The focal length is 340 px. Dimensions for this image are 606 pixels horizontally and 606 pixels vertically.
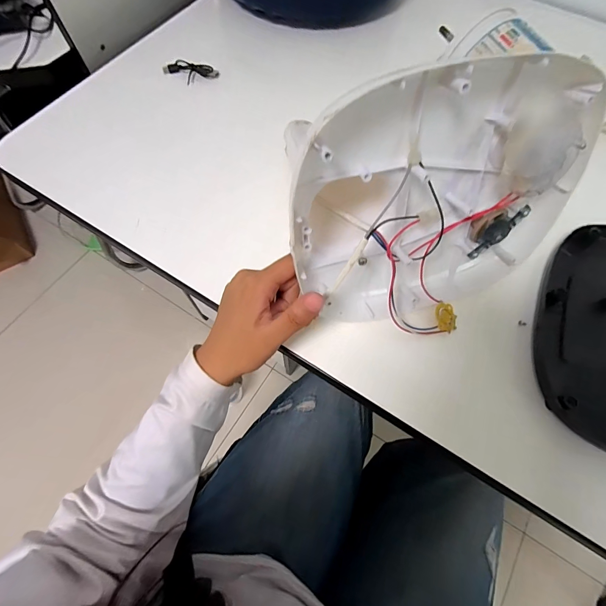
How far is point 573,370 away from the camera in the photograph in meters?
0.30

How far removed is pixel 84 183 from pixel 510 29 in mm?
604

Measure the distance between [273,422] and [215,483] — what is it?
0.11 meters

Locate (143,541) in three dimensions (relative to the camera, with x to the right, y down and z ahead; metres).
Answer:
(-0.130, 0.195, 0.276)

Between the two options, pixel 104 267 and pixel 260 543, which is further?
pixel 104 267

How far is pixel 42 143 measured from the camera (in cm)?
44.9

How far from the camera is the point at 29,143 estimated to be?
1.422 feet

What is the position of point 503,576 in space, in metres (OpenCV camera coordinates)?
(0.508, 0.692, 0.854)

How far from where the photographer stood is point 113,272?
126.5 cm

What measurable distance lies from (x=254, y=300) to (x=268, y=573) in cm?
31.1

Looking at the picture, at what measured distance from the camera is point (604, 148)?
0.43 m

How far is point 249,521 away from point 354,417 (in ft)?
0.68

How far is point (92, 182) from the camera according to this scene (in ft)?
1.82

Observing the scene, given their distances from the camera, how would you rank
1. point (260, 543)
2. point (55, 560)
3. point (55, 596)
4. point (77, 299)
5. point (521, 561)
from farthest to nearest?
point (77, 299) → point (521, 561) → point (260, 543) → point (55, 560) → point (55, 596)

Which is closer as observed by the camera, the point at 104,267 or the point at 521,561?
the point at 521,561

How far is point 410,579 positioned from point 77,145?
735mm

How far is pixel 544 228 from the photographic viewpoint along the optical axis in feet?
0.98

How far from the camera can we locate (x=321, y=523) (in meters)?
0.43

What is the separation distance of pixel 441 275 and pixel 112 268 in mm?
1250

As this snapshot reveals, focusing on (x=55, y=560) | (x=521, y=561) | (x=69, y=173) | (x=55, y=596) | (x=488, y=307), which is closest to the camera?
(x=55, y=596)

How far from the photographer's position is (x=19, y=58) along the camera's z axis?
0.47 meters

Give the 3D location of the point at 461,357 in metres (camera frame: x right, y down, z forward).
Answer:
(0.154, 0.053, 0.329)
